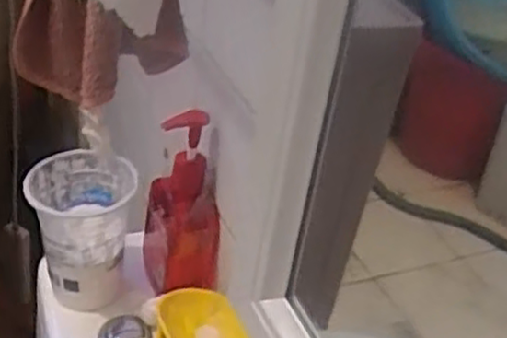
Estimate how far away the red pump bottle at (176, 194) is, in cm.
77.8
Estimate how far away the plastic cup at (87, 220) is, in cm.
78.8
